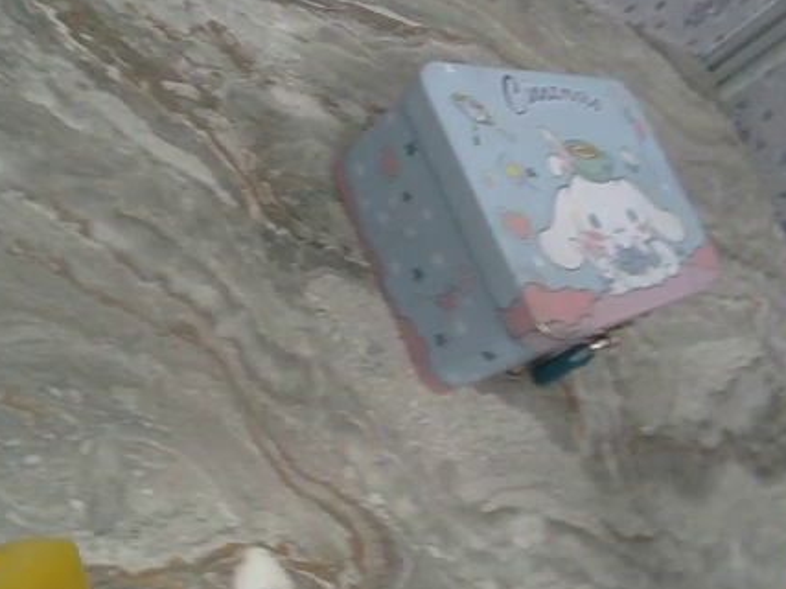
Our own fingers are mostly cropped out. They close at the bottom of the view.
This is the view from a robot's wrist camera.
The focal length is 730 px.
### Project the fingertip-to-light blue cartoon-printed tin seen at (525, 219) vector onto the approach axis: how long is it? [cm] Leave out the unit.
21.5

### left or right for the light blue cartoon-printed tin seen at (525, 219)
right

